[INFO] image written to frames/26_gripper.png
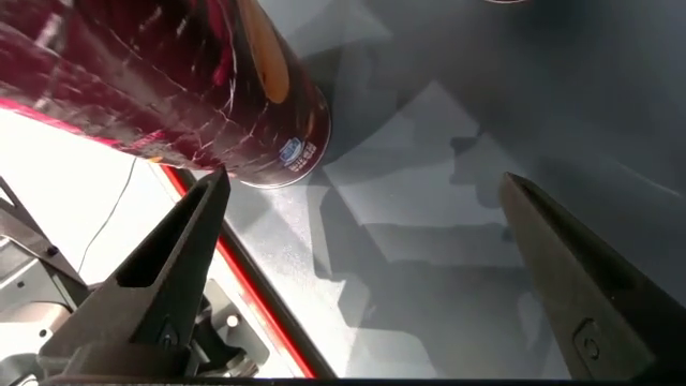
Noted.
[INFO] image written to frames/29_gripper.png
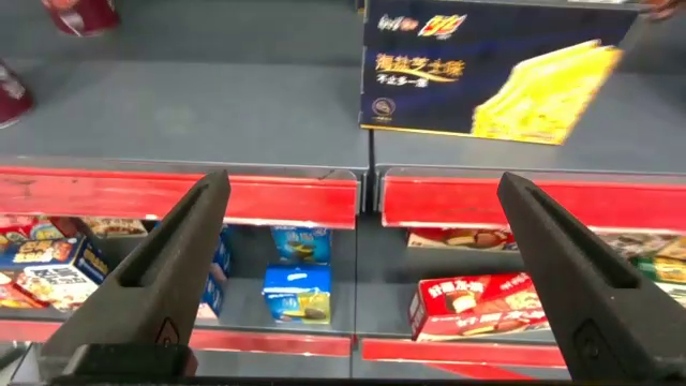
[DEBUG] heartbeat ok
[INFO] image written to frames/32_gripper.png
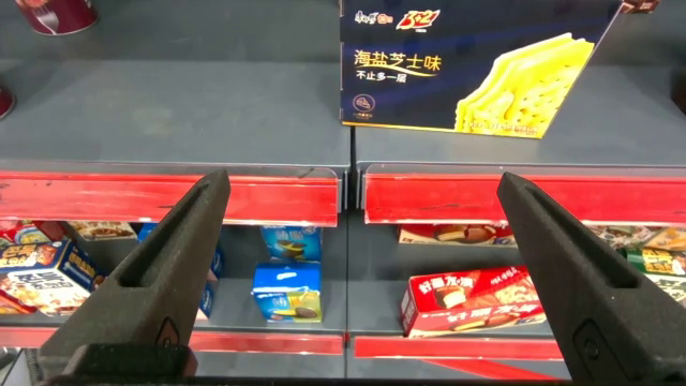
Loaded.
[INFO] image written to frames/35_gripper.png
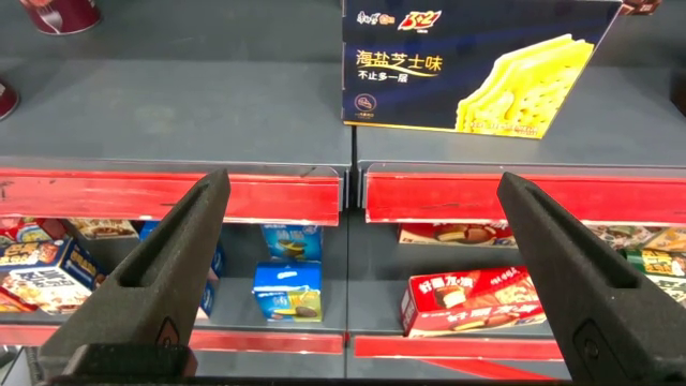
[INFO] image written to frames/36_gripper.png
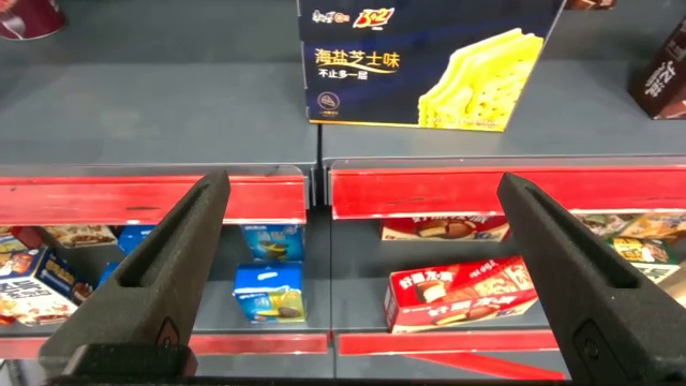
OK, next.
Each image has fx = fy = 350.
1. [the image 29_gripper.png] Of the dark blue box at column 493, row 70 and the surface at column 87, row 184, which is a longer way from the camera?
The surface at column 87, row 184.
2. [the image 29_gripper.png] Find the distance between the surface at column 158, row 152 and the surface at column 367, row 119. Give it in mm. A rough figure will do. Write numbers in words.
One hundred sixty-nine millimetres.
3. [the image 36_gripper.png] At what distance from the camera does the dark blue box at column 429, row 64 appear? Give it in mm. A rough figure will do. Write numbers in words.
Two hundred thirty-nine millimetres.
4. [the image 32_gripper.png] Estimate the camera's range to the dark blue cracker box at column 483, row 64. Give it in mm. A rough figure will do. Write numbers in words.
Two hundred thirty millimetres.
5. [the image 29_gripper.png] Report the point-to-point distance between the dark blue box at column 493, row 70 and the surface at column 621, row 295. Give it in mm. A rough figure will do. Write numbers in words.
One hundred ninety-four millimetres.
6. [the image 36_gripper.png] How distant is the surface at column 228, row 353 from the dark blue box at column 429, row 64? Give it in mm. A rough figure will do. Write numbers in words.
Five hundred seventy-three millimetres.
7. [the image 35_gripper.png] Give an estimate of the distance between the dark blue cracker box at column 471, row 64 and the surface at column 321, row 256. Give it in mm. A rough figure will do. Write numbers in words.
Four hundred seventy millimetres.
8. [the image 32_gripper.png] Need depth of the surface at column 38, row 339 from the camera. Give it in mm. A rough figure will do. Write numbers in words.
Five hundred eighty-two millimetres.
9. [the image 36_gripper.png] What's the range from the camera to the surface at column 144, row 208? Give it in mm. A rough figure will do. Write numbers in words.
Two hundred sixty-eight millimetres.
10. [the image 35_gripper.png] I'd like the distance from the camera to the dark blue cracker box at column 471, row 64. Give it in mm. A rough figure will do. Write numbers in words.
Two hundred thirty-three millimetres.
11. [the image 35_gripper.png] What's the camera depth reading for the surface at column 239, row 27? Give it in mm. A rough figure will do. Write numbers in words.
Three hundred ninety-four millimetres.
